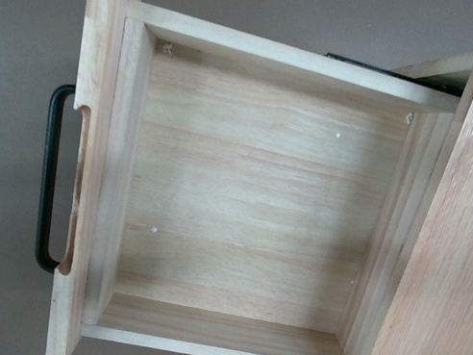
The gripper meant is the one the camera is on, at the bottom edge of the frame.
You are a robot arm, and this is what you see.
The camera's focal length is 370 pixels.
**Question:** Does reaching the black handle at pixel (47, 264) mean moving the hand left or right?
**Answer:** Left, as far as I can tell.

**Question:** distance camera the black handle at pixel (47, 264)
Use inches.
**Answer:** Somewhere near 13.2 inches.

